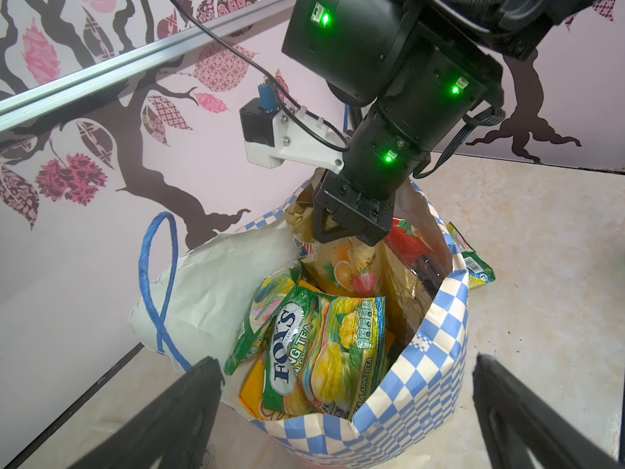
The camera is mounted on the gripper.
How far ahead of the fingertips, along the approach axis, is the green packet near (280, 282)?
20.9 cm
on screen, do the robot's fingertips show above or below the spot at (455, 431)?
above
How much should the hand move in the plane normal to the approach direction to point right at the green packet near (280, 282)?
left: 7.9 cm, down: 12.7 cm
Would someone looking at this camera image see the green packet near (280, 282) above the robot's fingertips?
yes
